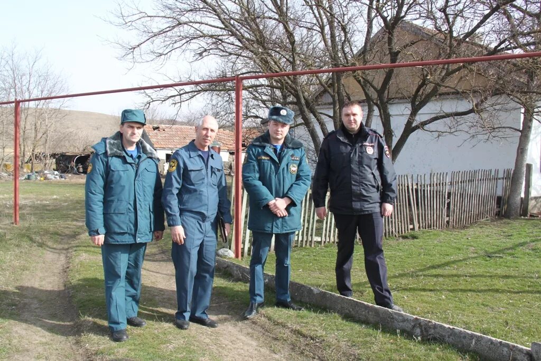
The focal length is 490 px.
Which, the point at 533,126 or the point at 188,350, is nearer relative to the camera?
the point at 188,350

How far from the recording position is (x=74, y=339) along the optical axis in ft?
13.4

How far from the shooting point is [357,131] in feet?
14.7

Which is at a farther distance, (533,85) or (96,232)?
(533,85)

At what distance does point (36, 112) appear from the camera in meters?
34.9

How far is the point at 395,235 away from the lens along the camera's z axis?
10.3 metres

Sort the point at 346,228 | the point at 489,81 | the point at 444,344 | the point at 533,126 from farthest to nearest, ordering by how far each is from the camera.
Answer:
the point at 533,126
the point at 489,81
the point at 346,228
the point at 444,344

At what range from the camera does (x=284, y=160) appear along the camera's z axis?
4512 millimetres

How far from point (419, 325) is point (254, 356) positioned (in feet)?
4.32

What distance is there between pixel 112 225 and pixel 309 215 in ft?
19.6

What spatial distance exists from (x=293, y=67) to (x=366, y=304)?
7.15 metres

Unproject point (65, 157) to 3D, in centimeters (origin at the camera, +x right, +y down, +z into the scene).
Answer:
(-1724, -191, 4088)

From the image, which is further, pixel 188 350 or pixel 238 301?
pixel 238 301

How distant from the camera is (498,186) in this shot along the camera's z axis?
45.9 ft

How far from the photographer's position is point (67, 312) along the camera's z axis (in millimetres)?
4832

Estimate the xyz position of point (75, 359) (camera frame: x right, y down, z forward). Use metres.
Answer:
(-1.48, 1.36, 3.68)

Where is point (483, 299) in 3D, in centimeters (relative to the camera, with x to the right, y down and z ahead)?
(220, 123, 501)

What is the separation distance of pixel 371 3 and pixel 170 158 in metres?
7.91

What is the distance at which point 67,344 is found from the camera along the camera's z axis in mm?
3963

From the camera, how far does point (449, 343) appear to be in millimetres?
3643

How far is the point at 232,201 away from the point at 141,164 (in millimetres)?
3711

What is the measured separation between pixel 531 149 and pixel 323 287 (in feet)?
41.5

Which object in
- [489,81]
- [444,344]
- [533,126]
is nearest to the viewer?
[444,344]
